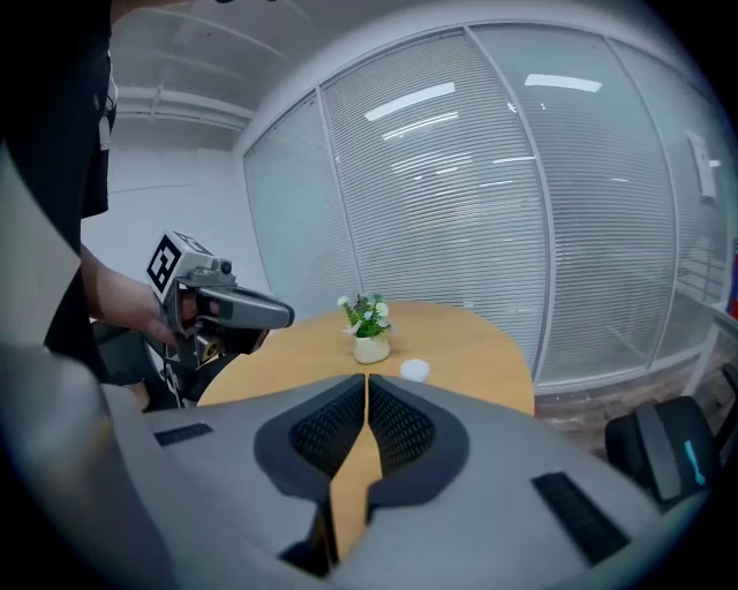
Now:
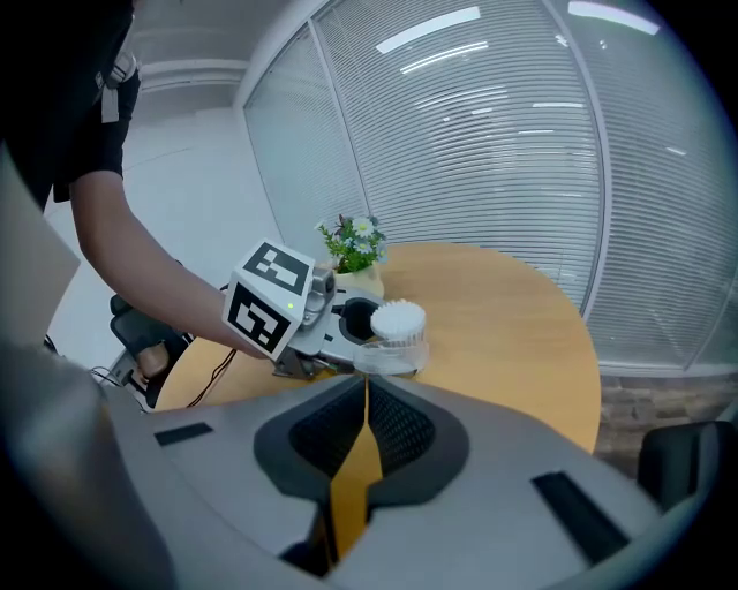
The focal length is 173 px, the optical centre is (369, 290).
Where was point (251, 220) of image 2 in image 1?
[241, 267]
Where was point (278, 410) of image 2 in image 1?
on the gripper
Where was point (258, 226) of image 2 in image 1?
[247, 273]
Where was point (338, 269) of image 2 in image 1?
[358, 333]
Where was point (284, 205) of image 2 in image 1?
[275, 257]
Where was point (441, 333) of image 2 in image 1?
[435, 375]
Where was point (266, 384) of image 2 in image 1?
hidden
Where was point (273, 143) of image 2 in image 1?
[271, 198]
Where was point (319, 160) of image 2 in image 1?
[315, 222]
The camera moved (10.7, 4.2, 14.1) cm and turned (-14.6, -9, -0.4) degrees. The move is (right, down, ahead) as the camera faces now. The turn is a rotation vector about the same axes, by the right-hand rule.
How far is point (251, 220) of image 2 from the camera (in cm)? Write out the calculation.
Same point in image 1: (241, 267)
Lens distortion: too large to triangulate
Depth by eye ≈ 144.2 cm
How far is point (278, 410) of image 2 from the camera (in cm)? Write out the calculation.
Same point in image 1: it moves with the camera, so can't triangulate
Depth by eye ≈ 5.7 cm
